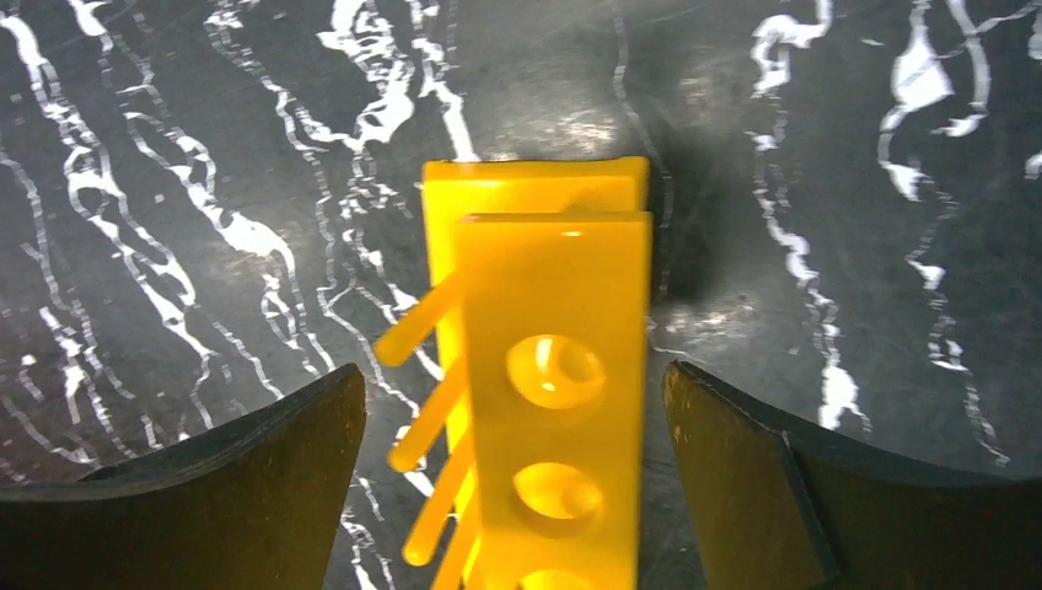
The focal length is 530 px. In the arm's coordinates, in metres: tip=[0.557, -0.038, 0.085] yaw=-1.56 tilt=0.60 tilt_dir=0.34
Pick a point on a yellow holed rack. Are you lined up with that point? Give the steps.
Yellow holed rack: at (533, 304)
Spot straight below the gripper: (493, 363)
Gap right in the image: about 0.012 m
Gap up in the image: about 0.019 m
Image right, in the arm's axes = (cos(yaw), sin(yaw)) = (cos(-1.56), sin(-1.56)) = (0.011, -1.000)
Image up, in the arm's axes = (-sin(yaw), cos(yaw)) = (1.000, 0.011)
Move = gap right * image right + gap up * image up = 0.012 * (0.011, -1.000) + 0.019 * (1.000, 0.011) = (0.019, -0.012) m
Target = tip + move = (0.557, -0.038) + (0.019, -0.012) = (0.576, -0.050) m
Length of the move = sqrt(0.019^2 + (-0.012)^2) = 0.022 m
Lined up (within 0.02 m)? 0.022 >= 0.02, so no
